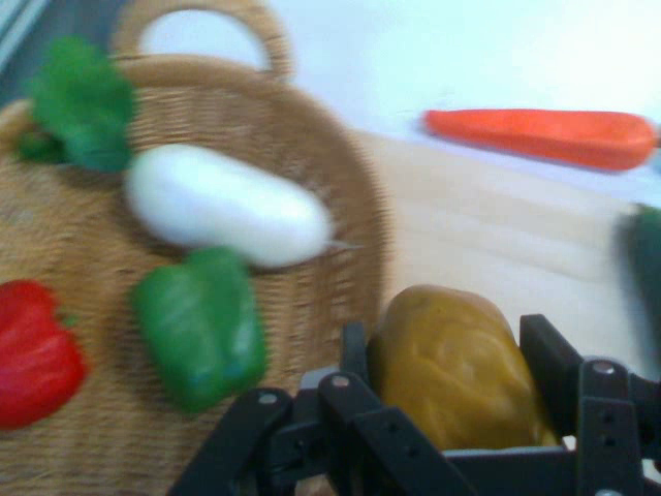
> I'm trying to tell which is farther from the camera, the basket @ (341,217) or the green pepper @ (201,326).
the basket
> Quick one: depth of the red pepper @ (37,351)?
around 12.7 inches
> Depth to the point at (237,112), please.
around 16.2 inches
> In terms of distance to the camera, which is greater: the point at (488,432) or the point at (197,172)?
the point at (197,172)
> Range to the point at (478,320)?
around 6.7 inches
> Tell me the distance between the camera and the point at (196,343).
around 13.0 inches
